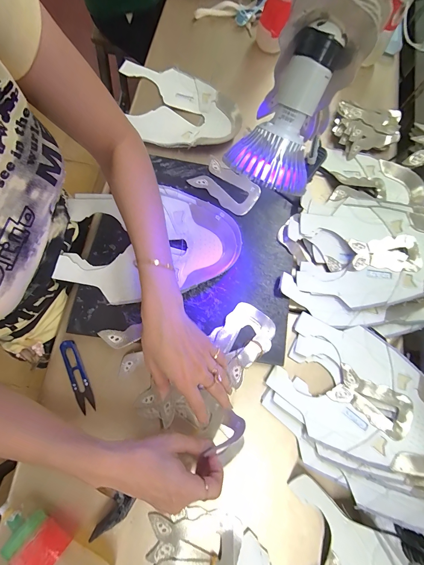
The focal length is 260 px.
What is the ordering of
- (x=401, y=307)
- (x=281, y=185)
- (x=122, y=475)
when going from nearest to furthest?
1. (x=281, y=185)
2. (x=122, y=475)
3. (x=401, y=307)

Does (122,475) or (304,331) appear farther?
(304,331)

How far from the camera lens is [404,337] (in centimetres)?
41.5

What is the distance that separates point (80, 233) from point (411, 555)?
61.2 cm

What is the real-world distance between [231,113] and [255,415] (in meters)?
0.522

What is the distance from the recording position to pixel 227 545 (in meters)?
0.330

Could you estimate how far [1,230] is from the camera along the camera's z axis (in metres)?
0.221

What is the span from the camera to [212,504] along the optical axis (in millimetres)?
345

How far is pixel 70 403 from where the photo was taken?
351 millimetres

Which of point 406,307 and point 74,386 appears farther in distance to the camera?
point 406,307

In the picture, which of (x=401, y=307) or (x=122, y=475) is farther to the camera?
(x=401, y=307)

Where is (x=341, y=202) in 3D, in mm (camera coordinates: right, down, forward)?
(231, -143, 466)

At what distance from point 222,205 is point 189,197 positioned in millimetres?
56

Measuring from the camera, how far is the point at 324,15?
19.6 centimetres

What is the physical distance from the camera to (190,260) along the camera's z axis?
15.39 inches

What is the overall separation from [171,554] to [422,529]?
29.8 cm

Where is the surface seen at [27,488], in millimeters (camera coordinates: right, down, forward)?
(-228, 255, 322)

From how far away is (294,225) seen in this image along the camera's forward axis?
1.403 feet

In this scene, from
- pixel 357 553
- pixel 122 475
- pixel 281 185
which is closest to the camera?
pixel 281 185

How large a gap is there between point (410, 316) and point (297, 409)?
23.1 cm

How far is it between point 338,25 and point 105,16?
0.820m

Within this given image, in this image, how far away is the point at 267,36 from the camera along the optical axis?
51.8 cm

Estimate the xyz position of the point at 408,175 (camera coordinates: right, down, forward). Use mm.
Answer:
(365, -200, 483)
